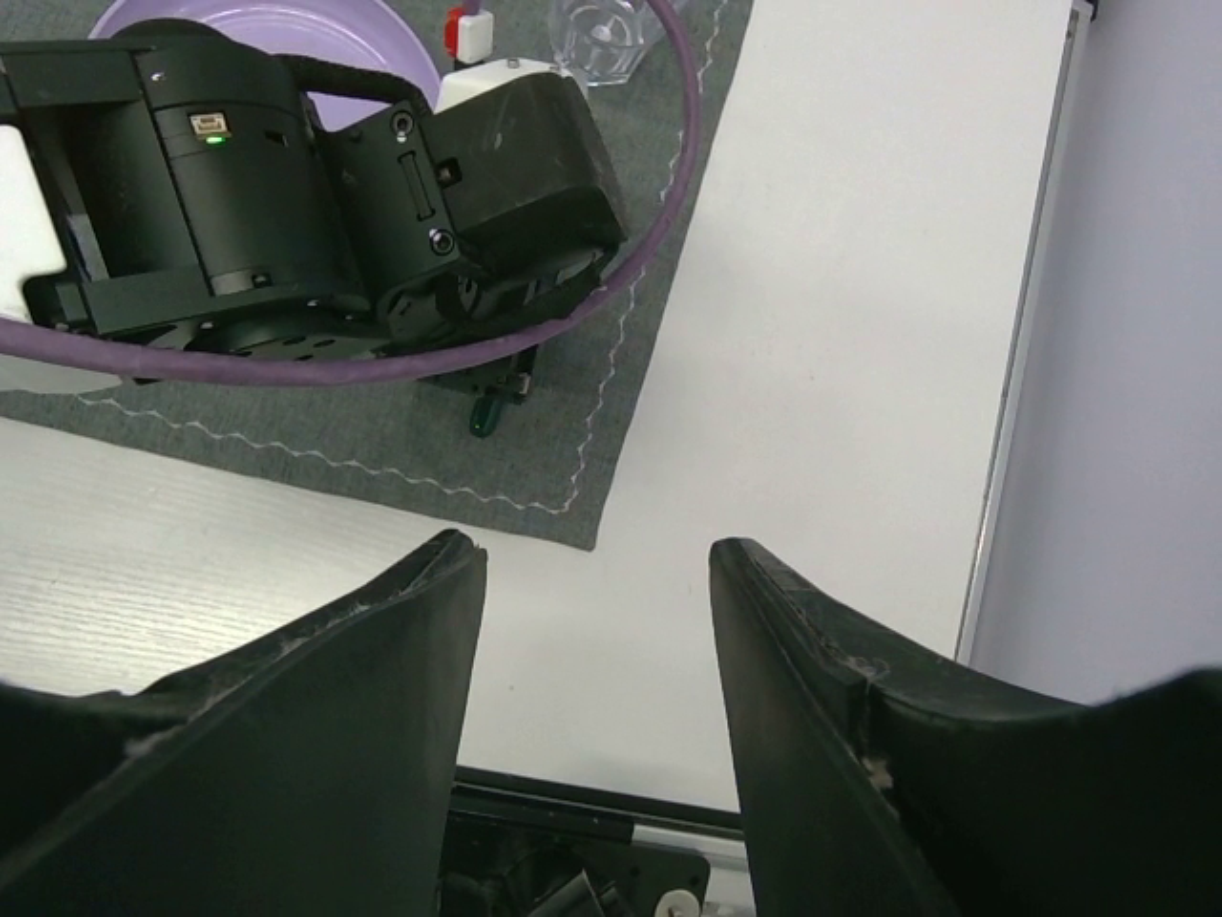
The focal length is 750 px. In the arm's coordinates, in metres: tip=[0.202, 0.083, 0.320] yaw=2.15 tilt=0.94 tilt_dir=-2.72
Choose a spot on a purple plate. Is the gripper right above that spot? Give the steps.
Purple plate: at (358, 33)
Going straight down, the gripper lands at: (489, 508)
Error right in the image ~ -0.084 m
Error up in the image ~ 0.282 m
Image right, in the arm's axes = (cos(yaw), sin(yaw)) = (cos(2.15), sin(2.15)) = (-0.547, 0.837)
Image up, in the arm's axes = (-sin(yaw), cos(yaw)) = (-0.837, -0.547)
Move = error right * image right + error up * image up = -0.084 * (-0.547, 0.837) + 0.282 * (-0.837, -0.547) = (-0.190, -0.225) m
Goal = tip + move = (0.202, 0.083) + (-0.190, -0.225) = (0.012, -0.142) m
Distance to move = sqrt((-0.190)**2 + (-0.225)**2) = 0.294 m
Lined up (within 0.02 m)? 0.294 >= 0.02, so no
